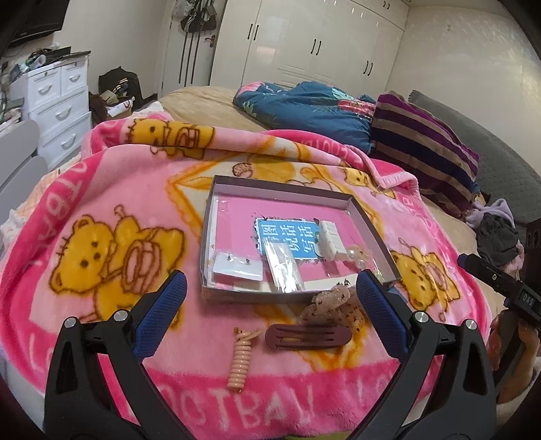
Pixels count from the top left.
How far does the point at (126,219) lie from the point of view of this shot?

11.0 in.

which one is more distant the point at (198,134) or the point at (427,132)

The point at (427,132).

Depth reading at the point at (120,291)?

7.7 in.

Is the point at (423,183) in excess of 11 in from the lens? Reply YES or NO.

YES.

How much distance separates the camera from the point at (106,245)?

9.2 in.

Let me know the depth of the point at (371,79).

86.0 in.

